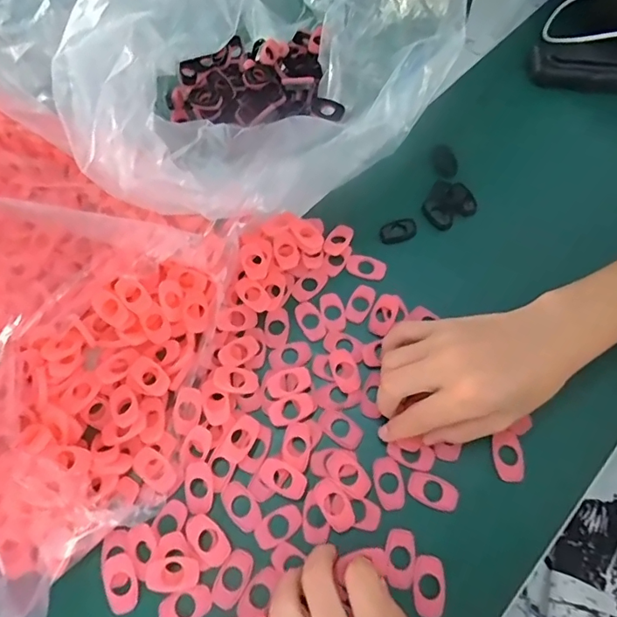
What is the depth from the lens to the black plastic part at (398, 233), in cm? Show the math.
Opposite edges: (379, 236), (417, 228)
Real size across the line of sight ~ 3.4 cm
Size in the image = sqrt((417 - 379)**2 + (236 - 228)**2) = 39 px
Focal length ~ 500 px
Distance from the camera = focal length * real size / size in the image = 500 * 3.4 / 39 = 43.6 cm
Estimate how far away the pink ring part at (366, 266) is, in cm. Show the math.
Opposite edges: (345, 264), (386, 271)
Real size across the line of sight ~ 3.4 cm
Size in the image = sqrt((386 - 345)**2 + (271 - 264)**2) = 42 px
Distance from the camera = focal length * real size / size in the image = 500 * 3.4 / 42 = 40.5 cm
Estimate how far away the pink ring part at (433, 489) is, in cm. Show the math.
Opposite edges: (407, 481), (458, 501)
Real size across the line of sight ~ 3.6 cm
Size in the image = sqrt((458 - 407)**2 + (501 - 481)**2) = 55 px
Distance from the camera = focal length * real size / size in the image = 500 * 3.6 / 55 = 32.7 cm
